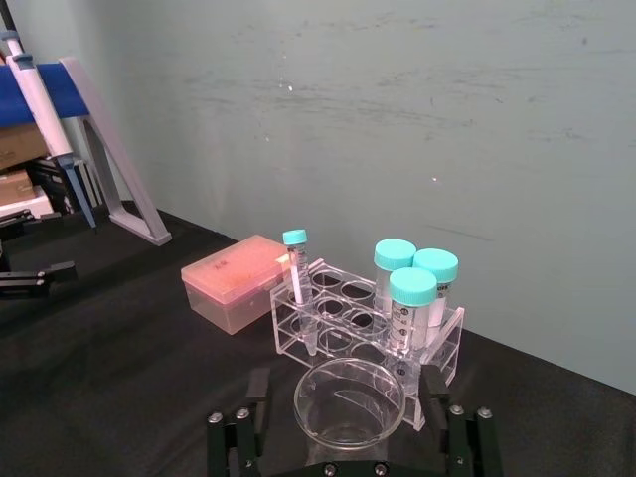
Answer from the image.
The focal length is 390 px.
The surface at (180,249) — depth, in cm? Maybe 60.4 cm.
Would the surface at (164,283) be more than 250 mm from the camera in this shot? yes
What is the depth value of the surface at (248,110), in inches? 35.6 in from the camera.
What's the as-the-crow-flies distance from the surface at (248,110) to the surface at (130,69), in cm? 51.0 cm or so.
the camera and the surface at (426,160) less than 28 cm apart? no
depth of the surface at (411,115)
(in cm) Close to 65.8 cm.
